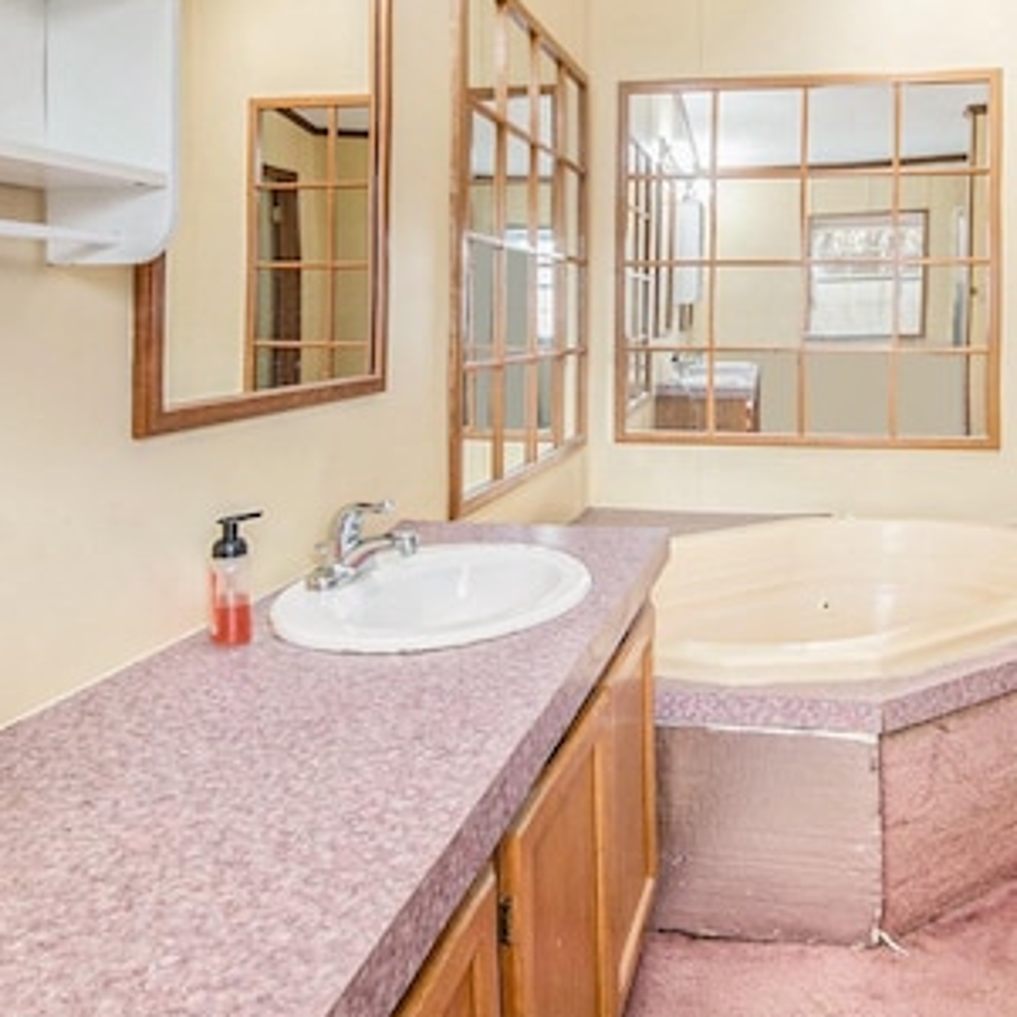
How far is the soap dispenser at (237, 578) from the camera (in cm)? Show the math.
Edges: (237, 511), (228, 647)
Real span ≈ 18.2 cm
Span in pixels = √((237 − 228)² + (647 − 511)²) = 136 px
Focal length ≈ 930 px
Distance = focal length × real span ÷ span in pixels = 930 × 18.2 ÷ 136 = 124.5 cm
